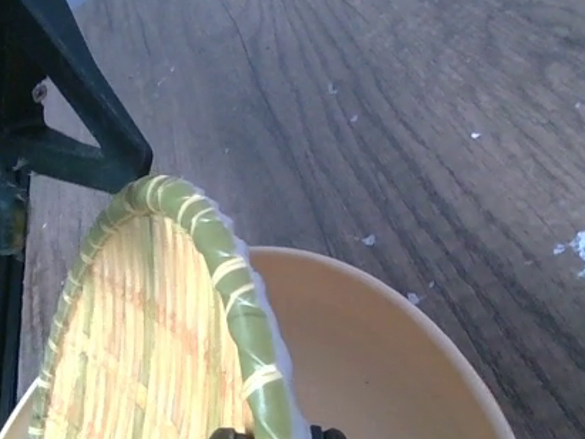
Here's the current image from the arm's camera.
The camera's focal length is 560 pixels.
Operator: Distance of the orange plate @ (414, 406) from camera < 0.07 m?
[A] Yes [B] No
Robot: B
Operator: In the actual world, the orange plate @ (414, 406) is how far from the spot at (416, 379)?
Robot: 0.008 m
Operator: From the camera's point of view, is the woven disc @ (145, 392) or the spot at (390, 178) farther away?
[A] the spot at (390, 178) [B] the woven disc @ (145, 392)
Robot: A
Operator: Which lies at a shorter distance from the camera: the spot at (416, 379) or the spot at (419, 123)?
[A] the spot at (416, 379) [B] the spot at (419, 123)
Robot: A
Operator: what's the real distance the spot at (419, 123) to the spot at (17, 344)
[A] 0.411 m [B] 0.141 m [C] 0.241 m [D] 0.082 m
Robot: C
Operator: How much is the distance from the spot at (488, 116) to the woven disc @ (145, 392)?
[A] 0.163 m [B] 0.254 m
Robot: A
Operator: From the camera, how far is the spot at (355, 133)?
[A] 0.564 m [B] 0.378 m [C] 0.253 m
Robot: C
